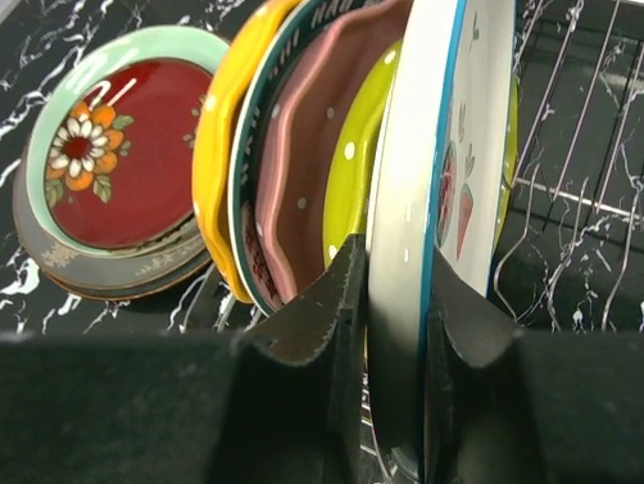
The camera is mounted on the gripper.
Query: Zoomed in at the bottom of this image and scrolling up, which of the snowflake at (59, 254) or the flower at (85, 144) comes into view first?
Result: the snowflake
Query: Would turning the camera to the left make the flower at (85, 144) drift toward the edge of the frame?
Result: no
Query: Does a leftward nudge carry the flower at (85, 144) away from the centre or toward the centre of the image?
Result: away from the centre
